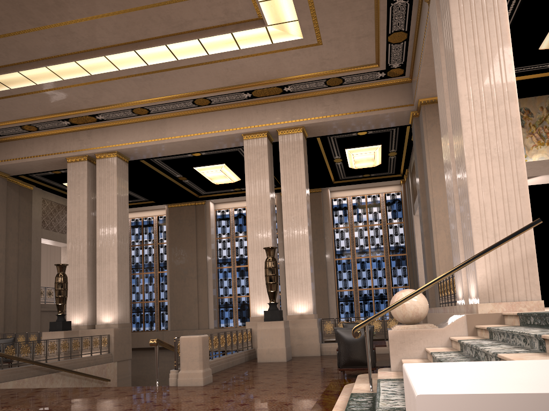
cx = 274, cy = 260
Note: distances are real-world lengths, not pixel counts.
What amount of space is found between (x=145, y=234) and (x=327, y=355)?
42.2 ft

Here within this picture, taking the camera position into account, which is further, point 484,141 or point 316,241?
point 316,241

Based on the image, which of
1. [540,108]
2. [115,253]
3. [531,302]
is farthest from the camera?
[115,253]

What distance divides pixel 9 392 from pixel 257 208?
7.64 m

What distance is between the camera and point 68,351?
12.6 m

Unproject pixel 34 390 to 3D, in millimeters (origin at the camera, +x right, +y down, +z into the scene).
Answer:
(-4086, 2236, 8027)

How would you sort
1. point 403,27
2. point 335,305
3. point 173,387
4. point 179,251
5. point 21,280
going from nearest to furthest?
point 173,387 < point 403,27 < point 21,280 < point 335,305 < point 179,251

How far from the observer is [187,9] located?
9.73 metres

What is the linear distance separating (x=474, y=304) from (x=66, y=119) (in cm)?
1284

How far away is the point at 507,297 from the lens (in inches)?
226

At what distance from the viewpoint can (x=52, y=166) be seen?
15603 millimetres

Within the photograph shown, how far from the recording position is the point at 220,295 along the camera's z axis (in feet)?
69.0

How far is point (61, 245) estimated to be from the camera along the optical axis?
65.0 feet

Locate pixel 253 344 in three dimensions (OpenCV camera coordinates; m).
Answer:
(-0.55, 2.29, 12.65)

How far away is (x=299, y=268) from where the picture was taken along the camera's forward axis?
508 inches

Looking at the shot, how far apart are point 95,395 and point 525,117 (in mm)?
11863

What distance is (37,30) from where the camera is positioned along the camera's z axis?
1018 centimetres

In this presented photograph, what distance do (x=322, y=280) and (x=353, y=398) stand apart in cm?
1453

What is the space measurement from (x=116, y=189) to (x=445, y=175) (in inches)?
402

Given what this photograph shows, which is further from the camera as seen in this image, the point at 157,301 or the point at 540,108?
the point at 157,301

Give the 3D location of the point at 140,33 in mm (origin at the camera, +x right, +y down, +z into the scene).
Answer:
(-2968, -5016, 10481)

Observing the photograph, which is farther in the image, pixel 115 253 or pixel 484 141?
pixel 115 253

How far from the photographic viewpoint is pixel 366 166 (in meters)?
17.0
